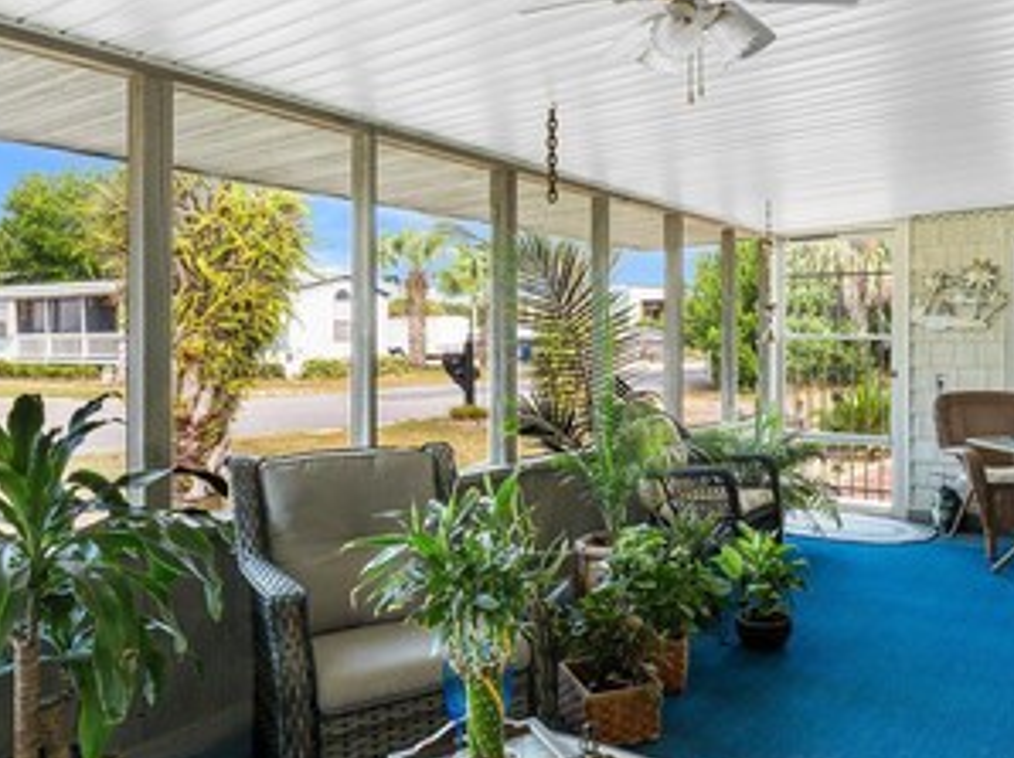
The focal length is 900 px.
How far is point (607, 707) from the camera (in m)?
2.98
